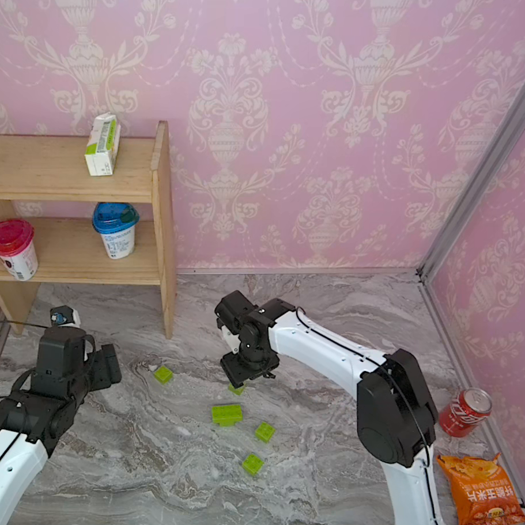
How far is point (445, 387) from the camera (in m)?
0.99
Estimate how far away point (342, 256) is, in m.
1.24
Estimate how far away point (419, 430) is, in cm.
55.7
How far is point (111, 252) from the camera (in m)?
0.94
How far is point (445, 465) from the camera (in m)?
0.83
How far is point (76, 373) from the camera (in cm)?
60.1
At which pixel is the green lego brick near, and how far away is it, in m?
(253, 464), 0.868 m
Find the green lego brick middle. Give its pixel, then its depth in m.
(265, 431), 0.905 m
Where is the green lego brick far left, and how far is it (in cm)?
(163, 374), 99.8 cm
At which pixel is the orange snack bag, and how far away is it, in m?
(486, 497), 0.791 m
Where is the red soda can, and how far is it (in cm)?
(472, 406), 84.2 cm
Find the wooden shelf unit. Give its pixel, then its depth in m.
(25, 226), 0.865 m
